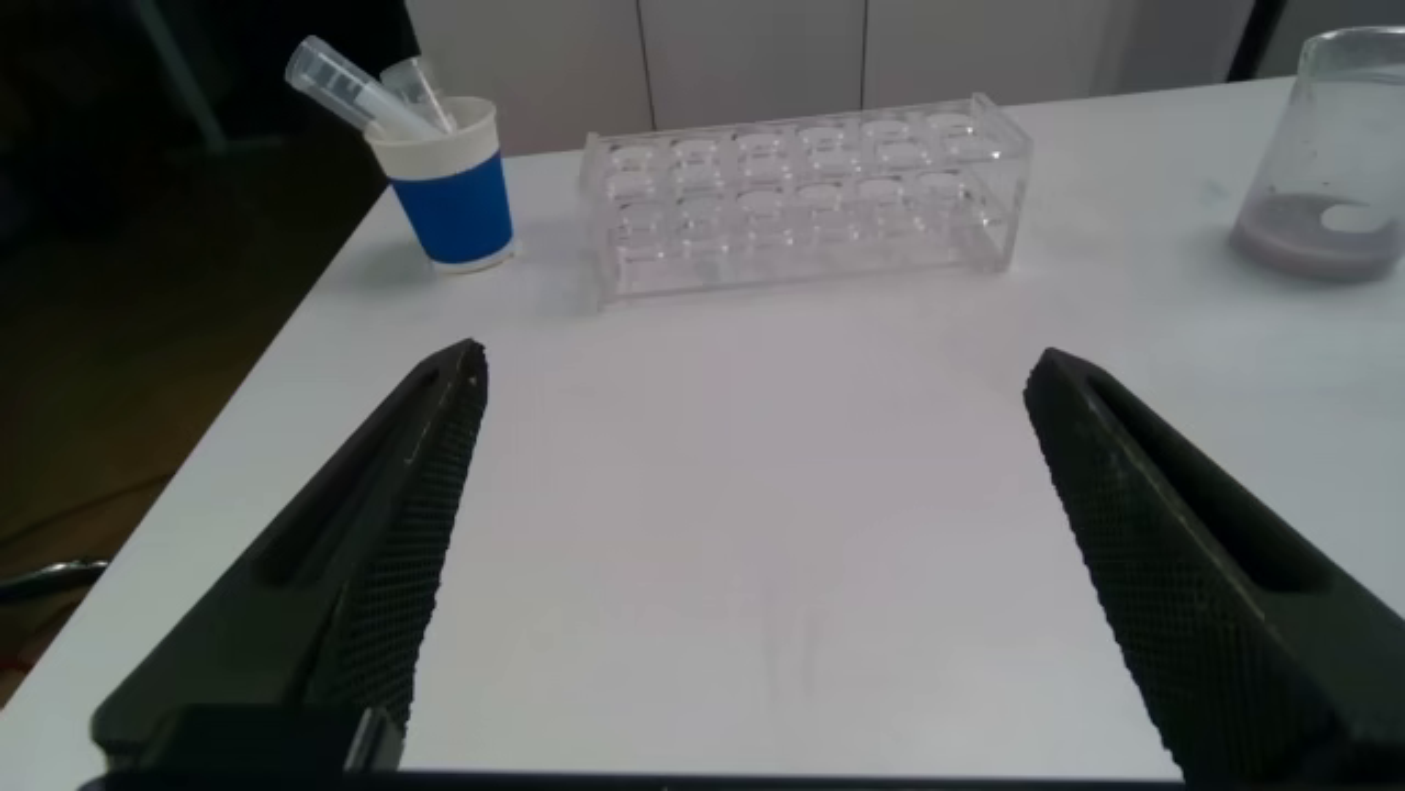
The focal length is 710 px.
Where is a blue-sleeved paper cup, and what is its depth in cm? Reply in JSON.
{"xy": [446, 172], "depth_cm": 41.6}
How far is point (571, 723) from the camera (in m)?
0.233
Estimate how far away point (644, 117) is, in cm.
136.7
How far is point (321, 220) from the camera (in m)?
2.407
